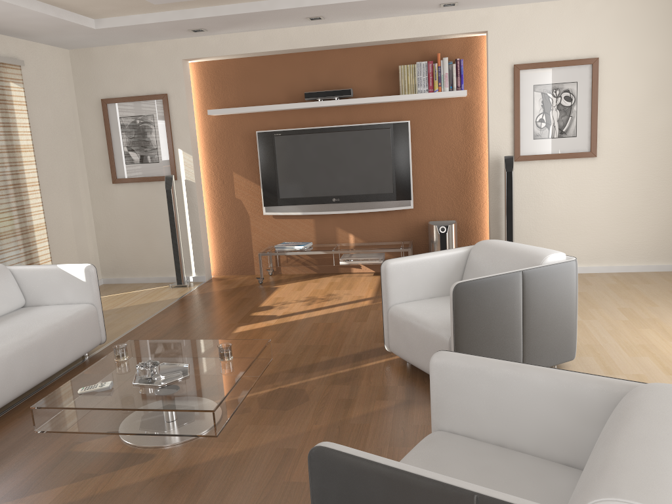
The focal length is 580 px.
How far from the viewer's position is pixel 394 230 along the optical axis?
611cm

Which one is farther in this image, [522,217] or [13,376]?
[522,217]

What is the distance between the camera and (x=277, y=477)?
8.29 feet

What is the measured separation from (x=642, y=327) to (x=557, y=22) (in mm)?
2850

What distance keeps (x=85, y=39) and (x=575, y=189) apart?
4871mm

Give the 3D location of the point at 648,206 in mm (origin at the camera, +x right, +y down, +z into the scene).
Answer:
(2908, -425, 5423)

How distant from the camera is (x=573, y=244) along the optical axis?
5.60 m

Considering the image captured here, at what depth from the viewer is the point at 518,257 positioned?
3461 millimetres

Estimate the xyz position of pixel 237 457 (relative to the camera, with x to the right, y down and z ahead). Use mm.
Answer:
(-460, 958, 2709)

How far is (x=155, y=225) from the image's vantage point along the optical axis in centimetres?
628

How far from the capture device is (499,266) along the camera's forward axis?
3.57 m

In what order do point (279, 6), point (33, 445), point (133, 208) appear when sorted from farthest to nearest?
point (133, 208) → point (279, 6) → point (33, 445)

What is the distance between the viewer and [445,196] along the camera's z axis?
5959mm

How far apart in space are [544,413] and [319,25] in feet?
15.3

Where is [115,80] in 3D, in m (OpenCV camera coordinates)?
(-2.28, -1.78, 6.03)

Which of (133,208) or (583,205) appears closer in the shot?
(583,205)

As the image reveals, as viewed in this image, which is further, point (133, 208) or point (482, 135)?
point (133, 208)

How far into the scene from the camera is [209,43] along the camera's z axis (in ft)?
19.0

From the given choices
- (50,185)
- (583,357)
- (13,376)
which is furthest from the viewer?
(50,185)

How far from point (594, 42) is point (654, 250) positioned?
6.58ft

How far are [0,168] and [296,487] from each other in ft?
13.6

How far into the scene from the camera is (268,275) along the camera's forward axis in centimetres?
641

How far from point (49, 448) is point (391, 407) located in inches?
68.7
